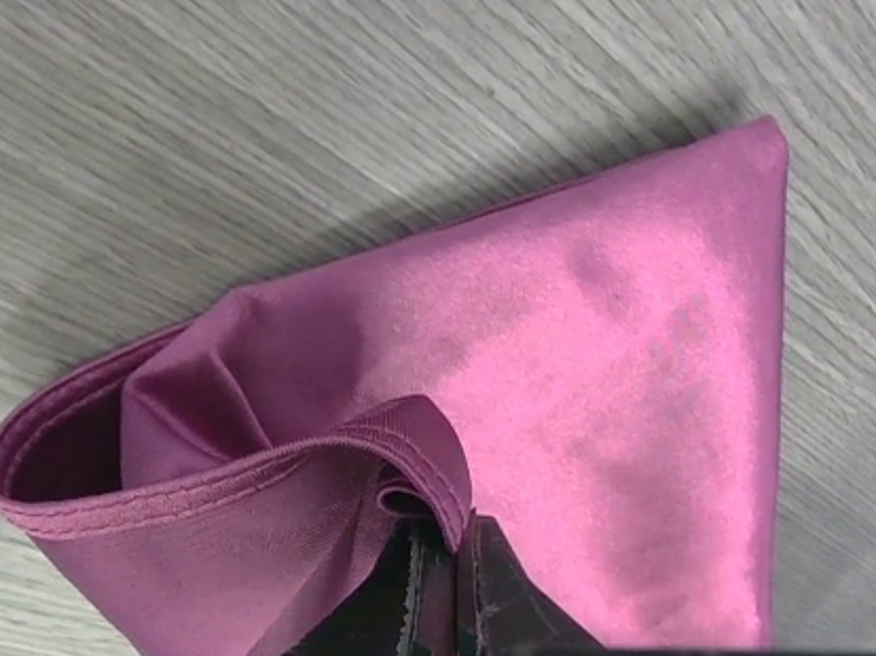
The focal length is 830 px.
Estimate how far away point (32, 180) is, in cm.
13.5
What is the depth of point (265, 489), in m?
0.152
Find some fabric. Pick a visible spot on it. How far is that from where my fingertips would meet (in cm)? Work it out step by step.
Where the fingertips would meet: pixel (451, 532), depth ≈ 14.9 cm
Fabric: pixel (568, 350), depth ≈ 18.7 cm
Forward = object depth - fingertip depth = 18.7 - 14.9 = 3.8 cm
Right of the fingertips ≈ 2.5 cm
Down from the fingertips ≈ -3.6 cm
Distance = √(forward² + right² + down²) = √(3.8² + 2.5² + (-3.6)²) = 5.8 cm
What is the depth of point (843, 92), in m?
0.183
